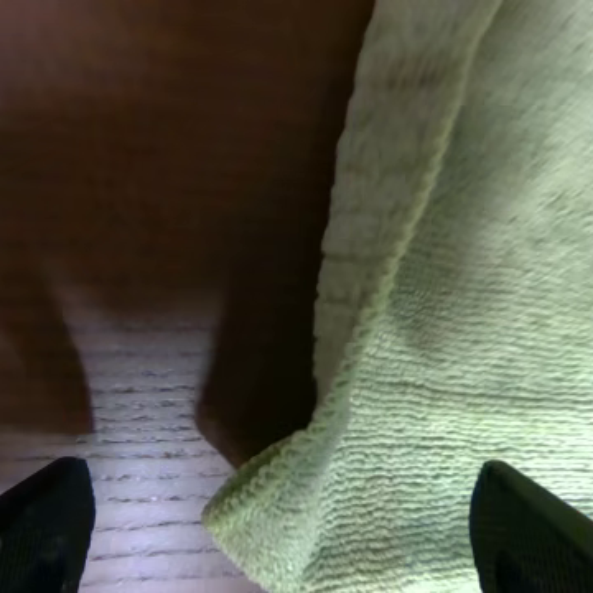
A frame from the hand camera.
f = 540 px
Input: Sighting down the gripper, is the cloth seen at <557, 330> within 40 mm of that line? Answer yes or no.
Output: No.
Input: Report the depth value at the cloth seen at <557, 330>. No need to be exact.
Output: 126 mm.
